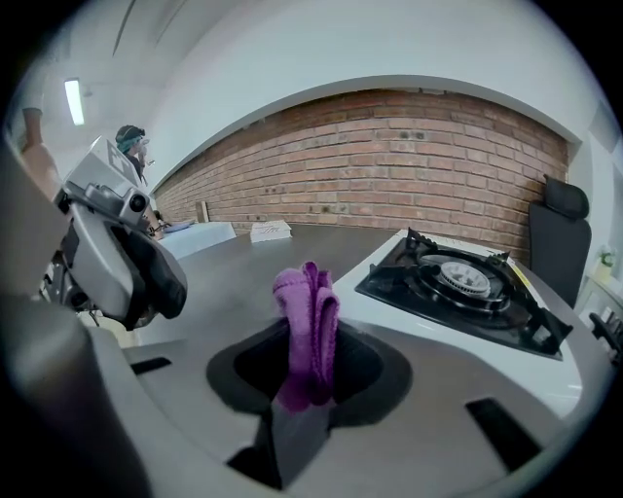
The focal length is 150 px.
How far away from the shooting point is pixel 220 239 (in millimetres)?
1082

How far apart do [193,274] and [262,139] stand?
0.90 meters

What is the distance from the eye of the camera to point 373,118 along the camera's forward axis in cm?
52.3

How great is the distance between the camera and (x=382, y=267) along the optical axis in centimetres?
12.5

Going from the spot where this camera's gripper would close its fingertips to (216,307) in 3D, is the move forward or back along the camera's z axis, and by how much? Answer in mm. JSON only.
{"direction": "forward", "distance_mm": 121}

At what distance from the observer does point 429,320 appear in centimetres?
8.9

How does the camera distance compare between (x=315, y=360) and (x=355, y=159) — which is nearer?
(x=315, y=360)

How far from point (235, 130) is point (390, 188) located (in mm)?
1075

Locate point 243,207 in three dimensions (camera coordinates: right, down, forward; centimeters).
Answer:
(-50.2, -30.2, 105.3)

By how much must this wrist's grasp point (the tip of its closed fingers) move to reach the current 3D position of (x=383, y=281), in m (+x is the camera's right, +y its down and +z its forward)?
(0.078, -0.020, 0.024)

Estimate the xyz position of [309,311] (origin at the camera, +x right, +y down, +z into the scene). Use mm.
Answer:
(0, 42, 91)

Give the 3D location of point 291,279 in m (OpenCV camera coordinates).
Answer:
(-0.013, 0.023, 0.102)

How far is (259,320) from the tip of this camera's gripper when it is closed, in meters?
0.14

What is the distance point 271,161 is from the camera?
83.1 cm

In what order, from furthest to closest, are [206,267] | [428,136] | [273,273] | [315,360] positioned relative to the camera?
[428,136] → [206,267] → [273,273] → [315,360]

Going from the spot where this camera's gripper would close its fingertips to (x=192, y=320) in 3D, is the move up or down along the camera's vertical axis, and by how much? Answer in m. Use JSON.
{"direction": "down", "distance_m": 0.071}

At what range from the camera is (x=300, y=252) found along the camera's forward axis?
0.46m

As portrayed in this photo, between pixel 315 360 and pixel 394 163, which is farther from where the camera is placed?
pixel 394 163

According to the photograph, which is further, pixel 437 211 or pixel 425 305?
pixel 437 211

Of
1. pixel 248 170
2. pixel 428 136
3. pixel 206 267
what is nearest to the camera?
pixel 206 267

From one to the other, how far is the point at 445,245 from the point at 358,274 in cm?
21.3

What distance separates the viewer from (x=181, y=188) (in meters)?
1.49

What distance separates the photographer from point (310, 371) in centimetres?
7.7

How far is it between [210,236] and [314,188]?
2.825 ft

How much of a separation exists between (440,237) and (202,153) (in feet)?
5.95

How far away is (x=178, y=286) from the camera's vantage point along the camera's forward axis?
0.07 meters

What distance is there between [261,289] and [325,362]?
23.2cm
